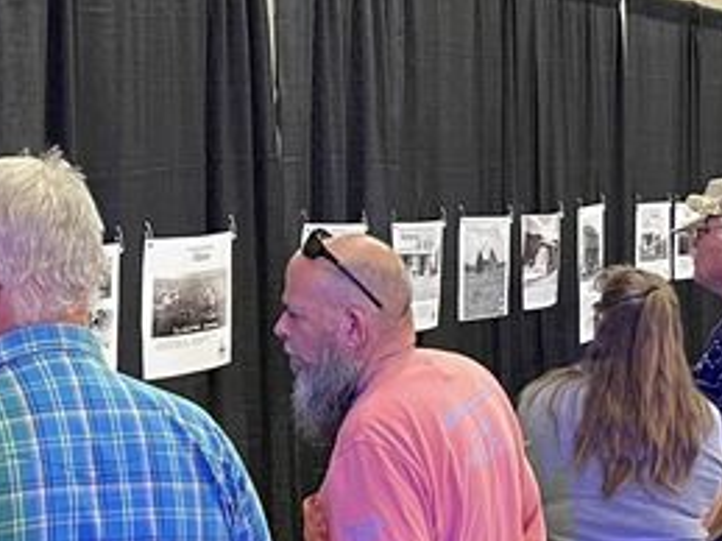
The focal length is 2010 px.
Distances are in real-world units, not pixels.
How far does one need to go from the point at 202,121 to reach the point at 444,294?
1181mm

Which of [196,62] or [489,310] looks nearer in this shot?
[196,62]

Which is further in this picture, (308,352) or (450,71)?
(450,71)

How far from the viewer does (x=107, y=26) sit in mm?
3434

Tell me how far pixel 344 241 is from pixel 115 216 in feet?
2.44

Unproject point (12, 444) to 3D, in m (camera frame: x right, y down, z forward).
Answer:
(-0.36, 0.18, 2.05)

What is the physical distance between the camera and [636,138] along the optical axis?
6274mm

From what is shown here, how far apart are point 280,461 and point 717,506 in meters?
0.87

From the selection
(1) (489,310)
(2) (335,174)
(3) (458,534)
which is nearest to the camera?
(3) (458,534)

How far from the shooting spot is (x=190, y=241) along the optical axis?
364 cm

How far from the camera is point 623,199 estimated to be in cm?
615

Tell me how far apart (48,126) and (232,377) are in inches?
28.0

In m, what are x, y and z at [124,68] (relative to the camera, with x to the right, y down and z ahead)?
(-0.41, -0.35, 3.48)

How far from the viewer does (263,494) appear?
13.0ft

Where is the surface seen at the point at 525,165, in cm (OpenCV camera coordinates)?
(43, -27, 530)

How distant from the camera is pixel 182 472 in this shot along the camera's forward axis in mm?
2163

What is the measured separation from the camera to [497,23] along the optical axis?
5108 millimetres

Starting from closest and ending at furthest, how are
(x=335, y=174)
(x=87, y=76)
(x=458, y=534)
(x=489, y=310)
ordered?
(x=458, y=534) → (x=87, y=76) → (x=335, y=174) → (x=489, y=310)

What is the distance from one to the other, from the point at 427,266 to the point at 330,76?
0.64 meters

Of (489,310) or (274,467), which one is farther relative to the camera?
(489,310)

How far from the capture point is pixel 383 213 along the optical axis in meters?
4.37

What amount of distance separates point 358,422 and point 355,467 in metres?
0.06

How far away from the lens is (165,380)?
3.58m
